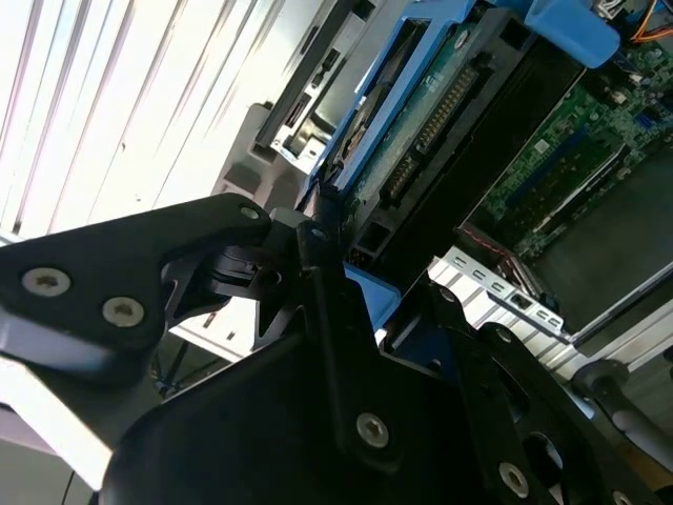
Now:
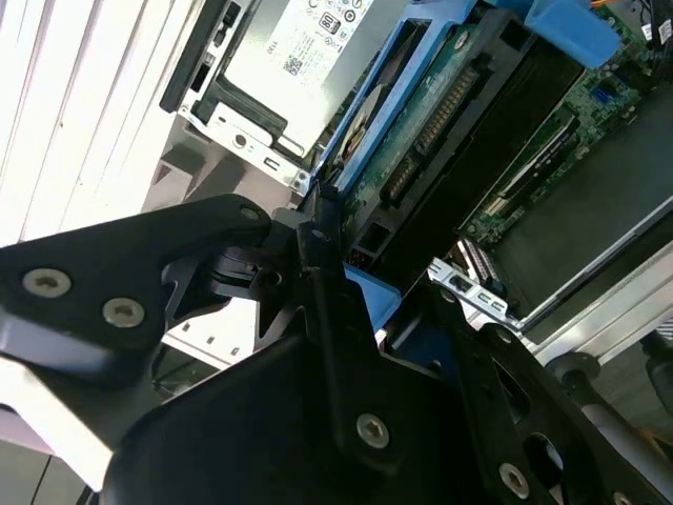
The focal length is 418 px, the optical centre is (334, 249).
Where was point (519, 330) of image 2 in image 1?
[571, 344]
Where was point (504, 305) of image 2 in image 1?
[559, 321]
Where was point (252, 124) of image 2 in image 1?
hidden
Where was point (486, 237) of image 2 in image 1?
[527, 251]
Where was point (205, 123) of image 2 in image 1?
[296, 155]
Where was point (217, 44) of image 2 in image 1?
[314, 85]
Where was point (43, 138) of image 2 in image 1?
[105, 157]
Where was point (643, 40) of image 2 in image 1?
out of view
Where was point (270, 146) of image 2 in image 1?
hidden
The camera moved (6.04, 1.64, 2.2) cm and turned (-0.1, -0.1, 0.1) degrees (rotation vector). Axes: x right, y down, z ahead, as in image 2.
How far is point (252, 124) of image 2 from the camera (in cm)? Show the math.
Match in image 1: hidden, so can't triangulate
Depth ~ 28.1 cm
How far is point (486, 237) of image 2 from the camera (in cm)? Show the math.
Match in image 1: (527, 251)
Lens distortion: small
With the camera's turn undone = (527, 251) rotated by (0.1, 0.1, -0.1) degrees = (528, 250)
Shift in x = 528 - 486 = 42 px
Pixels from centre = 528 - 334 = 194 px
Depth = (focal length * move right - pixels from centre * move ahead) / shift = (418 * 6.04 - 194 * 2.2) / 42 = (2524.72 - 426.8) / 42 = 2097.92 / 42 = 50.0 cm
